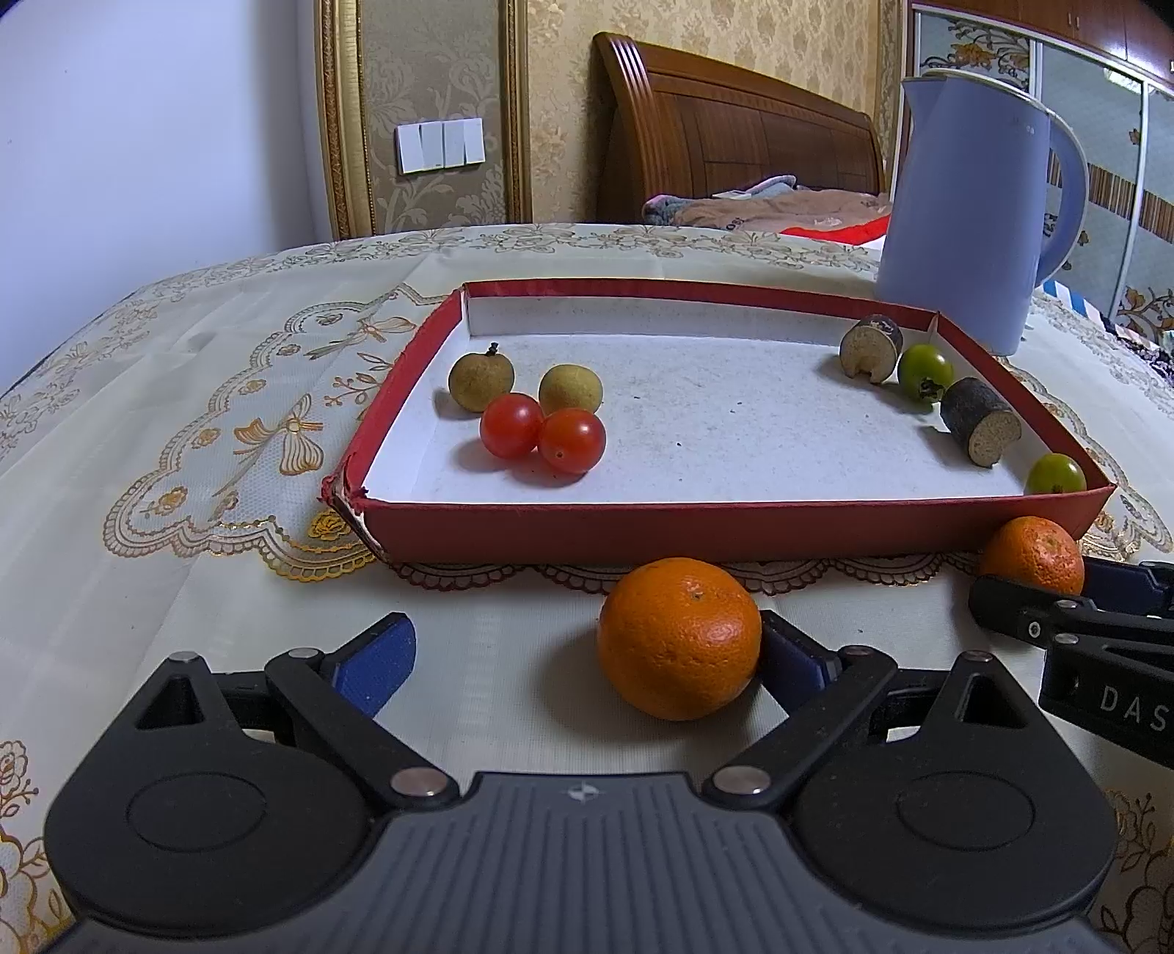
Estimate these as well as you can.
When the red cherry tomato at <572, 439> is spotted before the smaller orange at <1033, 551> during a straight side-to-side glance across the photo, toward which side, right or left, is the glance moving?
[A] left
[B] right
[B] right
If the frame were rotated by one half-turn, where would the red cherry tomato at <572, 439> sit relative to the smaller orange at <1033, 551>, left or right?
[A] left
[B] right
[B] right
